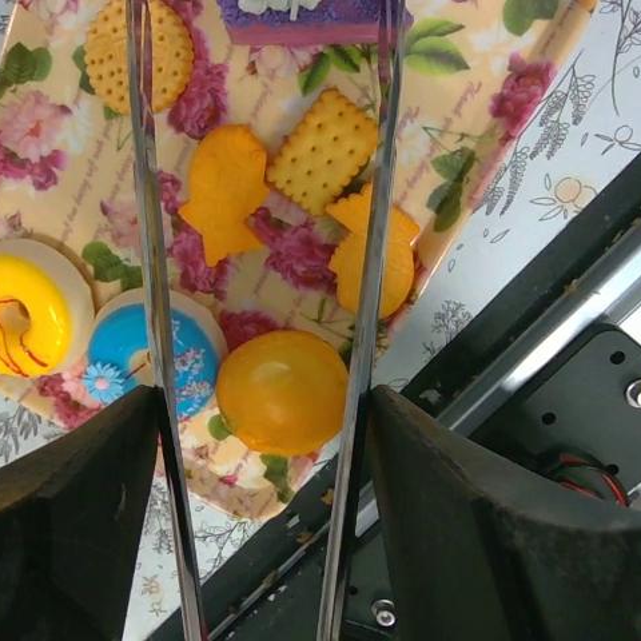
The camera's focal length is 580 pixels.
**Question:** Moving the orange ball only sideways to close the gap with the yellow donut seen at (14, 310), does it go left or right?
**Answer:** left

**Question:** A card covers exactly one half of the image, left or right. Which half must it be if the blue donut seen at (127, 350) is showing?
**Answer:** right

**Question:** If this shot were printed on clear film and looked at from the front, would the blue donut seen at (127, 350) appear on the left or right of the yellow donut seen at (14, 310)?
**Answer:** right

